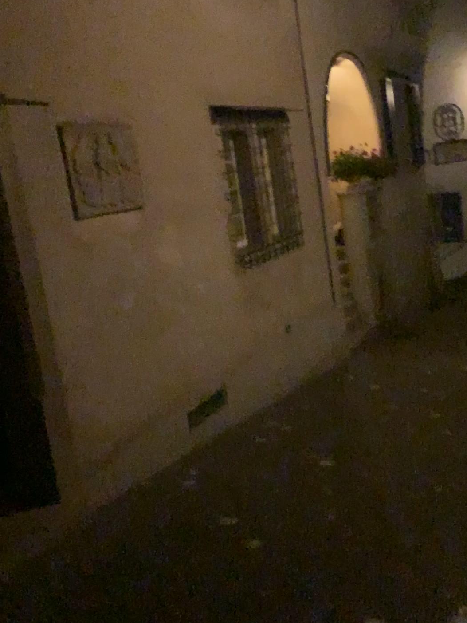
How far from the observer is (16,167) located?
4.03m

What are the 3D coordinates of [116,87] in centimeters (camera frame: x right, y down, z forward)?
(-81, -155, 490)

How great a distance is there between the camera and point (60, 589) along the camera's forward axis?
11.4 ft

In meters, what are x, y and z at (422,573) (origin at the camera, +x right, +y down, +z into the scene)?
(0.88, 1.22, 3.36)

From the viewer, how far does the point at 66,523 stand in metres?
4.17

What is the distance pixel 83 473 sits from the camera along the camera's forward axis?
4544 mm

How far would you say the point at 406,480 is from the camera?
4541mm

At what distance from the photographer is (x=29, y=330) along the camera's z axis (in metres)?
4.12

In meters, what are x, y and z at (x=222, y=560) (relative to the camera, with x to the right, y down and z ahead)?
(-0.05, 1.25, 3.67)

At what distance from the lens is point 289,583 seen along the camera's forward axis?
3.38 m

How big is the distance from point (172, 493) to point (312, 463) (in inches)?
39.1

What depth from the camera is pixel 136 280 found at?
5.00m

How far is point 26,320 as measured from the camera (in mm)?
4106
